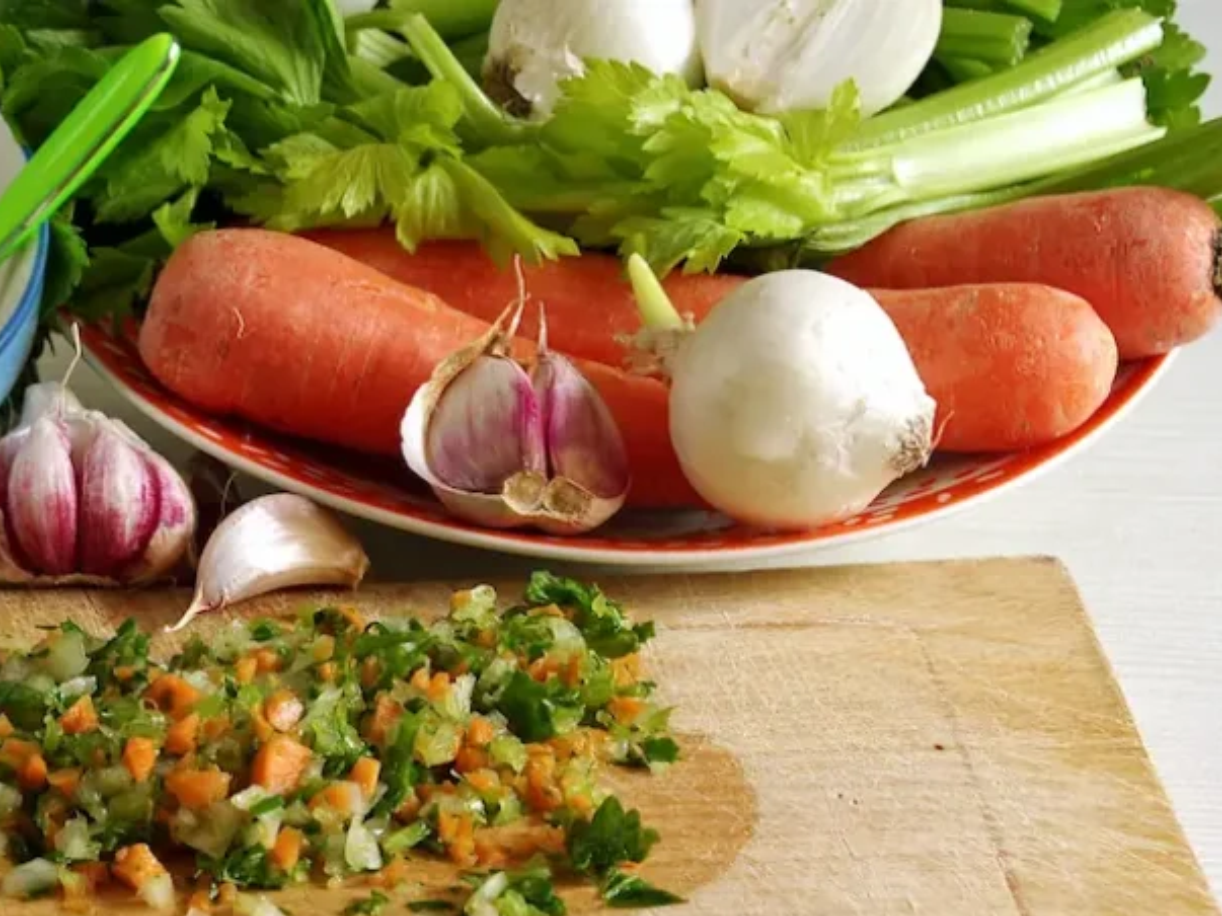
### What's the camera's distance to the green plastic handle seen at column 57, row 169? Answer in millimeters. Number only.
580

### Camera-to-red rimmed plate seen at column 613, row 540 range? Answer in millimeters. Number only.
595

### Where along the depth axis is the carrot seen at column 943, row 333, counting from the camera? Answer in millimeters. Number only.
611

### does the single garlic clove seen at column 274, row 554 sit further than 300 mm away from the lens
Yes or no?
yes

### What distance separates pixel column 1064, row 815 from the camera? Answer in millimeters. Number only.
542

### How far do you reckon the single garlic clove seen at column 274, row 554 is from the celery stalk seen at column 1026, row 144? Answer in millimeters. Number only.
205

### Tell me the distance between the camera and the celery stalk seen at column 1026, row 144. Answer in millimeters. Number only.
660

### What's the distance from my viewpoint to pixel column 842, row 434? Answer in millimeters. Number only.
576

